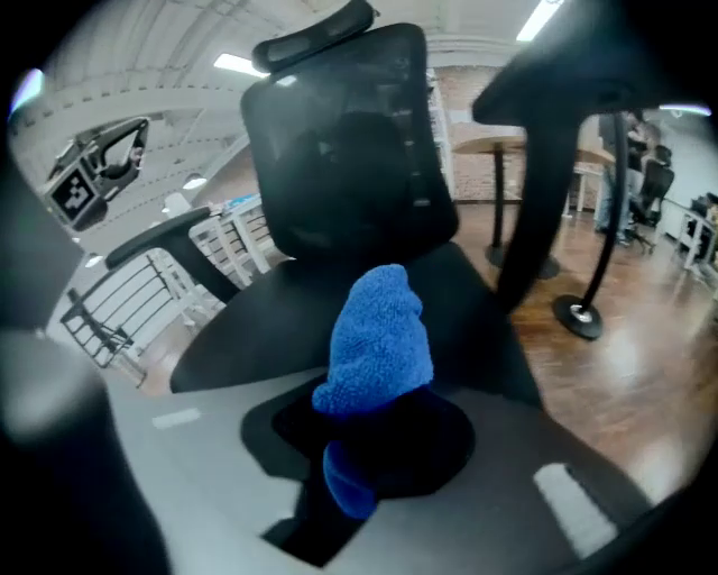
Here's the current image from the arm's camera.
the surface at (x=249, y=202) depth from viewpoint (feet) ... 3.7
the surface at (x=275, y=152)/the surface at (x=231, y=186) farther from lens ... surface at (x=231, y=186)
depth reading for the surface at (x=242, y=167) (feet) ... 10.3
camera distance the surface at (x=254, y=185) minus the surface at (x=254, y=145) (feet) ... 10.0
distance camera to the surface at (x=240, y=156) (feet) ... 9.7
